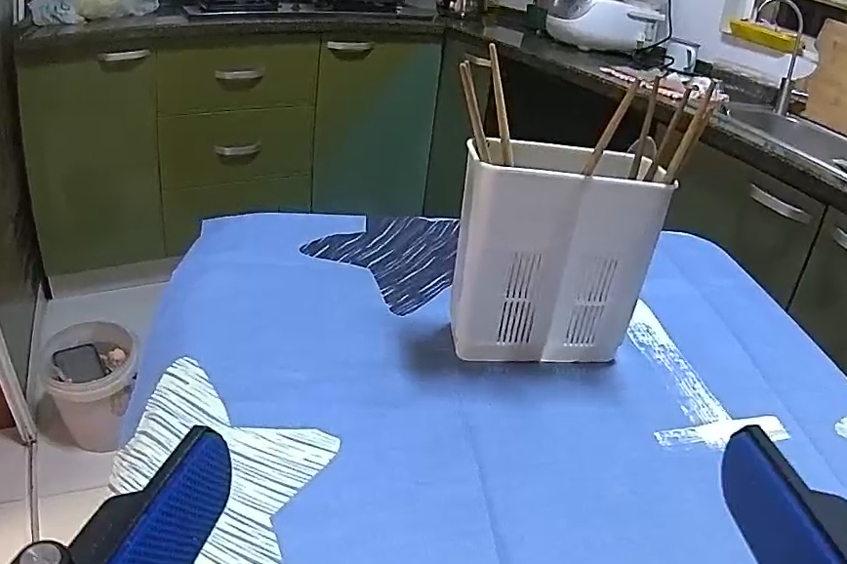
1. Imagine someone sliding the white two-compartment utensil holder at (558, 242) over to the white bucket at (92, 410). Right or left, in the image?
Left
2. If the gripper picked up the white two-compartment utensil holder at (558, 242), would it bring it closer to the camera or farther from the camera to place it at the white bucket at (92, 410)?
Farther
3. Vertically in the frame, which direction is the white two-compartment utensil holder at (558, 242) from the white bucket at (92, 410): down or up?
Up
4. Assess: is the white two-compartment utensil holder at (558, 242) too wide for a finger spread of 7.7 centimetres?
Yes
